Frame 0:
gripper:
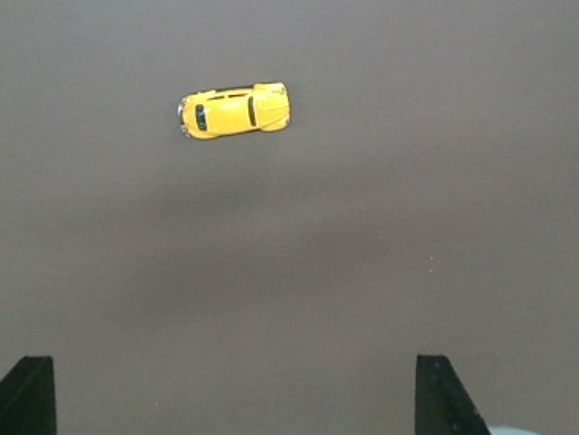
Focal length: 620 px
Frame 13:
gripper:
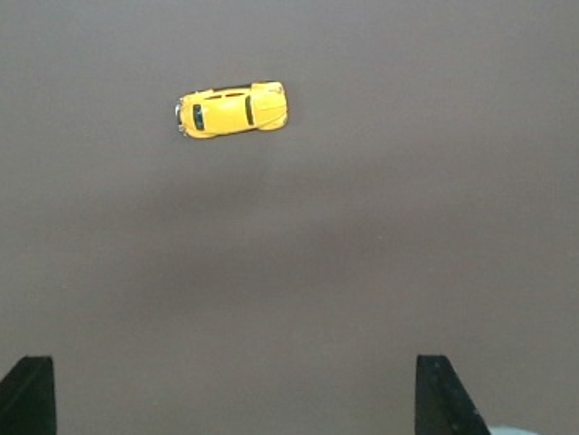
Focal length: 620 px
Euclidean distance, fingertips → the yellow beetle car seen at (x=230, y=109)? 44.0 centimeters
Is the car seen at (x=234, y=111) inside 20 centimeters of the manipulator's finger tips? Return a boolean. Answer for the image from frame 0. false
